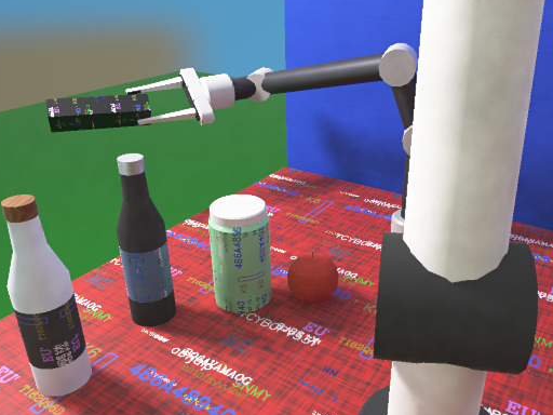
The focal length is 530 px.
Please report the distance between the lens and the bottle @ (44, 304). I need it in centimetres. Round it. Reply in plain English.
The bottle @ (44, 304) sits about 57 cm away.

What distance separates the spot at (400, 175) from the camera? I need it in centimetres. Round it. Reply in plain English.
About 111 cm from the camera.

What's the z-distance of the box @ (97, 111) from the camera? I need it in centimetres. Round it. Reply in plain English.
Looks like 95 cm.

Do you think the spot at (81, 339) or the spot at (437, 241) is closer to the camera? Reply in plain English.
The spot at (437, 241) is closer.

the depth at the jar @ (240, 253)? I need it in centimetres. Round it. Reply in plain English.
It's about 70 cm away.

